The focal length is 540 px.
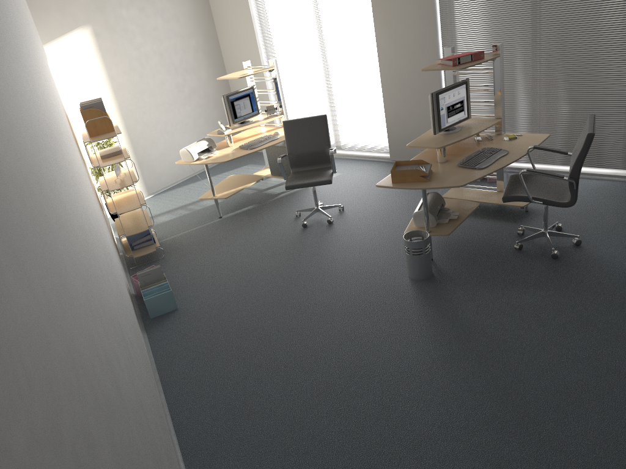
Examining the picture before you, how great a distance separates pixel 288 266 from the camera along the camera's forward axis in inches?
201

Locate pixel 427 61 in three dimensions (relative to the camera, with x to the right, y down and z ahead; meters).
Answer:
(1.32, -1.98, 6.23)

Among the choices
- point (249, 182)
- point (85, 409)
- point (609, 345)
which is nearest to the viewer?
point (85, 409)

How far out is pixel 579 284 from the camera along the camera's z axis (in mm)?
4059

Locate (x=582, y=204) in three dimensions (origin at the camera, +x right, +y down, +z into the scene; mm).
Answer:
(2577, -289, 5176)

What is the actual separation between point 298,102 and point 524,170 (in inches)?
171

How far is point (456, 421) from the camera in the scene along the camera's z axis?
3106 millimetres

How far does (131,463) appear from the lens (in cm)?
141

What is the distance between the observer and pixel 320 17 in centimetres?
694

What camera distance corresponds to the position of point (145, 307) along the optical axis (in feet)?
16.1

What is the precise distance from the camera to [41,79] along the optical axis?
11.2ft

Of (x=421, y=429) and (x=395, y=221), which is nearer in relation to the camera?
(x=421, y=429)

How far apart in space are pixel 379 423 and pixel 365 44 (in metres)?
4.96

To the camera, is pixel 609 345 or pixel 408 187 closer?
pixel 609 345

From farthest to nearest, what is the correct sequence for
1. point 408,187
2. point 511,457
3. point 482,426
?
point 408,187 → point 482,426 → point 511,457

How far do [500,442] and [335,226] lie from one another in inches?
123

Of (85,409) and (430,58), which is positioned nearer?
(85,409)

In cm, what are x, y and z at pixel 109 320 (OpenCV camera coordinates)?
(-82, 35, 217)

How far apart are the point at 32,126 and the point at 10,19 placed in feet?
3.56

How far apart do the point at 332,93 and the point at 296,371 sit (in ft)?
15.2

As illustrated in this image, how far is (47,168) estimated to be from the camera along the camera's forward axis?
6.37 feet

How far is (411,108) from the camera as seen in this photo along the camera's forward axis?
21.8ft

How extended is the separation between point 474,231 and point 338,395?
235 cm
